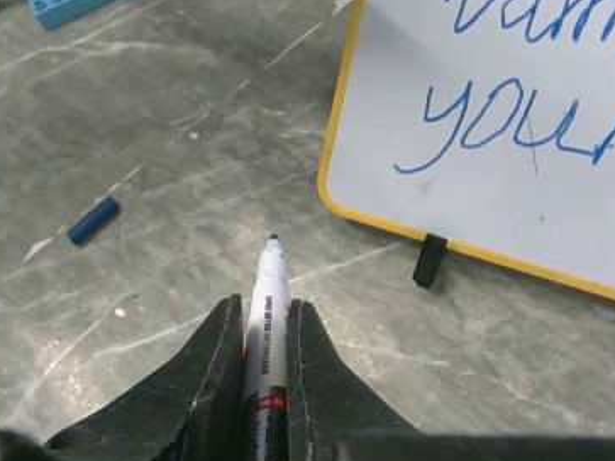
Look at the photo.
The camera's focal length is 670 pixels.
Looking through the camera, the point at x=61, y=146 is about 513 mm away.
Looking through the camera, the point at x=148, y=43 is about 546 mm away.
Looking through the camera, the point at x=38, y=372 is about 432 mm away.
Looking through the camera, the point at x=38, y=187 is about 499 mm away.
